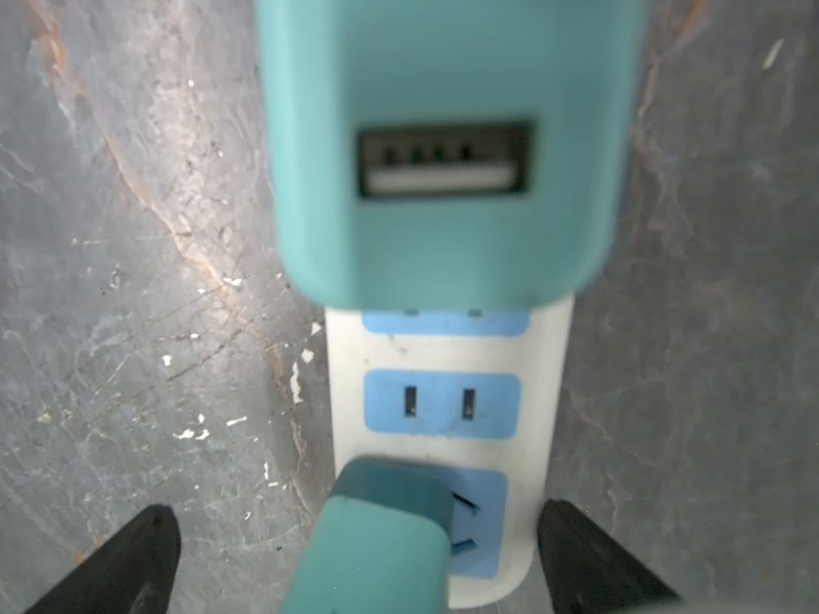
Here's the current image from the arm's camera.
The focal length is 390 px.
**Question:** To grab the white power strip, do I steer left or right?
(A) left
(B) right
**Answer:** (B)

**Question:** On which side, left or right, of the fingers is the two-slot outlet at 417,401?
(A) left
(B) right
**Answer:** (B)

**Question:** Check the wrist cam and decide if the hand goes up or down to aim at the two-slot outlet at 417,401.
(A) up
(B) down
**Answer:** (A)

**Question:** From the hand camera, give the white power strip's vertical offset from the gripper centerline.
(A) up by 4 cm
(B) down by 4 cm
**Answer:** (A)

